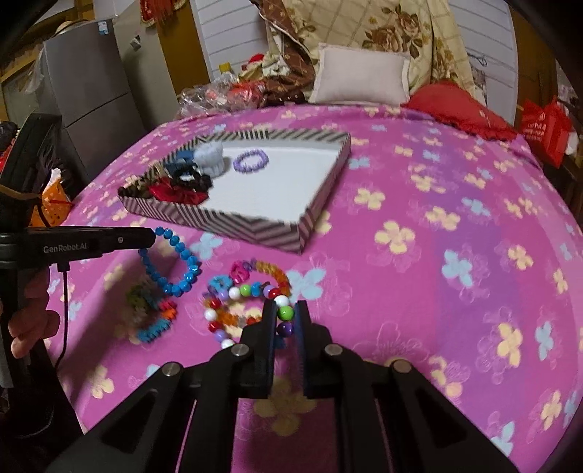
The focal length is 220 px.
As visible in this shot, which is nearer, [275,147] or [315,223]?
[315,223]

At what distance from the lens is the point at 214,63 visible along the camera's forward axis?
959mm

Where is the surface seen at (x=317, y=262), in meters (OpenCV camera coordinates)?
(0.032, 0.011, 0.191)

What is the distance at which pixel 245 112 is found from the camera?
2.236 ft

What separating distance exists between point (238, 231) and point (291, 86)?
33.56 inches

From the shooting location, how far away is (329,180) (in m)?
0.23

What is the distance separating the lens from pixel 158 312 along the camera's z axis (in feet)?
0.59

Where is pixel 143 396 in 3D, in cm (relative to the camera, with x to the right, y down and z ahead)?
(-4.0, 4.3, 4.5)

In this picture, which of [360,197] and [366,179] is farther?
[366,179]

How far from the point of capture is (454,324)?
0.410 ft

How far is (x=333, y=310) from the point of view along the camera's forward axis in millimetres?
157

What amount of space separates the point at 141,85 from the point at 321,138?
6.150 feet

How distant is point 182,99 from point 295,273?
1.00 metres

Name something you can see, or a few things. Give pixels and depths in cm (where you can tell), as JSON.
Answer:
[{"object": "multicolour bead bracelet", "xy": [247, 291]}, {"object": "blue bead bracelet", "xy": [179, 264]}, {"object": "orange bead bracelet", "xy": [276, 277]}, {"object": "purple bead bracelet", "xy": [251, 161]}, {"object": "striped tray", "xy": [219, 223], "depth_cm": 21.5}, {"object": "flat multicolour bracelet", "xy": [153, 316]}]

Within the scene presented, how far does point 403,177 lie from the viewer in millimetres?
260

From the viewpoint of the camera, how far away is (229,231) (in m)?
0.22

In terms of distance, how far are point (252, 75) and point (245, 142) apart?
80.8 centimetres

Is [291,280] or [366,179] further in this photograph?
[366,179]
